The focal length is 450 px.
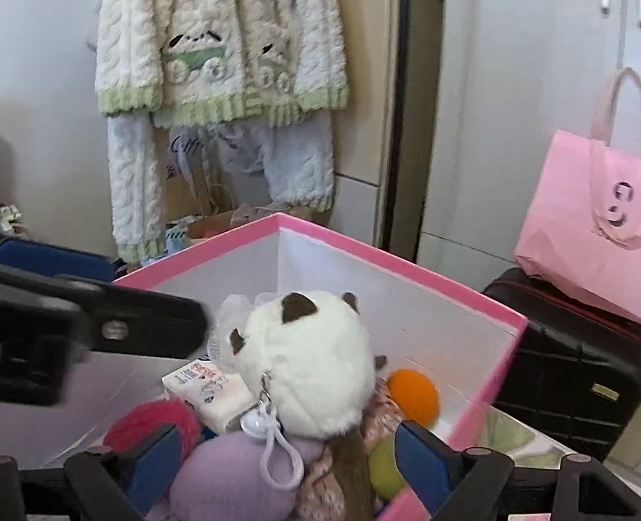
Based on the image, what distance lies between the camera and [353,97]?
3.655 ft

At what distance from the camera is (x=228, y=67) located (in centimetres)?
84.5

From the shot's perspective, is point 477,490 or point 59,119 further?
point 59,119

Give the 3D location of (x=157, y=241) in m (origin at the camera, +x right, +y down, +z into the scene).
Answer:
(-0.361, -0.048, 0.984)

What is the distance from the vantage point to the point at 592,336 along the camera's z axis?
664 millimetres

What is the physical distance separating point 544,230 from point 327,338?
625mm

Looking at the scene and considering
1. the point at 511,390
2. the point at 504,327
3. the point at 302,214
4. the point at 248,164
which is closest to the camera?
the point at 504,327

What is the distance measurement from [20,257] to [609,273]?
778 mm

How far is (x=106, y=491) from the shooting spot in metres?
0.069

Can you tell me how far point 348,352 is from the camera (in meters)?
0.233

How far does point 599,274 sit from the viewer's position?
0.664m

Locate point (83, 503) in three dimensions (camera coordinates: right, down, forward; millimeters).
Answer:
(-40, 40, 62)

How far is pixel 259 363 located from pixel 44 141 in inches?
52.55

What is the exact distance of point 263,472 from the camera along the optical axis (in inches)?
8.33

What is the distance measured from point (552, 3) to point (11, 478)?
3.082ft

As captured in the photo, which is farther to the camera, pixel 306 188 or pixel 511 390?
pixel 306 188

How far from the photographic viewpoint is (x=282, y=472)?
0.715 ft

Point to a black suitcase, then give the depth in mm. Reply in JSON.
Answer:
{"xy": [574, 365], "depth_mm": 659}
